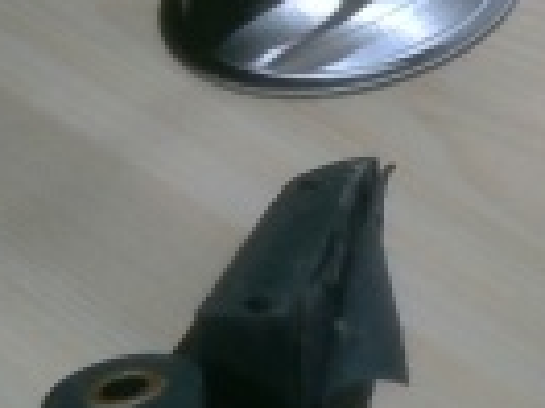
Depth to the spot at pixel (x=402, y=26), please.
Approximately 329 millimetres
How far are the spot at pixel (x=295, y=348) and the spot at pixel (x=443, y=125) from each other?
Approximately 234 millimetres
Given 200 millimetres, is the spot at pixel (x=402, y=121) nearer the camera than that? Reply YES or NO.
NO
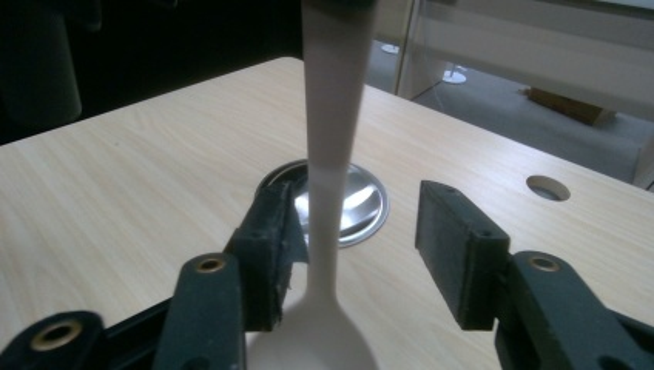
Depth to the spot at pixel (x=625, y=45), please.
Approximately 1241 millimetres
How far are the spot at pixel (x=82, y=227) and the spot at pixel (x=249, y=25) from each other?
Approximately 971 millimetres
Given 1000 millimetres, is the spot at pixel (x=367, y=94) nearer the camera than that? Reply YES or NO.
YES
